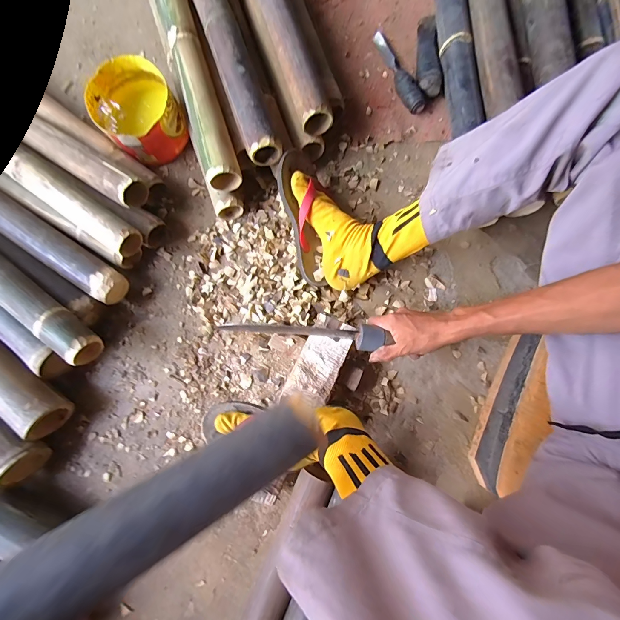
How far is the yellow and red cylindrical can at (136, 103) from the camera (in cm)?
62.8
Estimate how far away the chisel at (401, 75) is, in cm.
65.0
